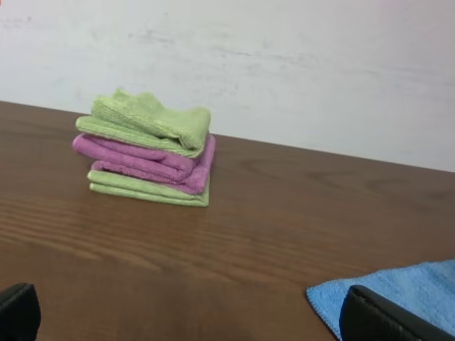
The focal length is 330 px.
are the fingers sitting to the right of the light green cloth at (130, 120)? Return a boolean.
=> true
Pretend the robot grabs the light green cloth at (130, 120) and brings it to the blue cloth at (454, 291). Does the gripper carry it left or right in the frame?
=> right
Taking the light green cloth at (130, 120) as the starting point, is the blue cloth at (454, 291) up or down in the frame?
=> down
